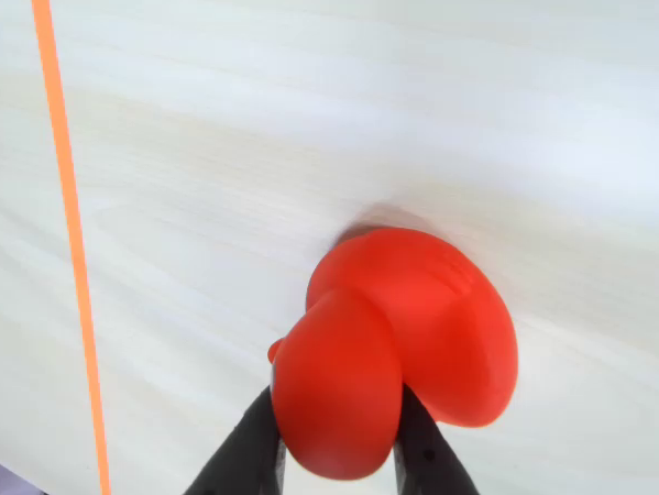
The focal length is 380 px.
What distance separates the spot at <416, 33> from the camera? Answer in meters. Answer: 0.120
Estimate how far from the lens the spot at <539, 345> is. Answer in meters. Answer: 0.129
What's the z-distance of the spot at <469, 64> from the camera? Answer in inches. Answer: 4.6
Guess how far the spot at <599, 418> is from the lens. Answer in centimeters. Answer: 12.9
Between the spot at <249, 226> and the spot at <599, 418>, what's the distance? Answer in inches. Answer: 5.5
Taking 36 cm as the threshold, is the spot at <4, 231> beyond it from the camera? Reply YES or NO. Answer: NO
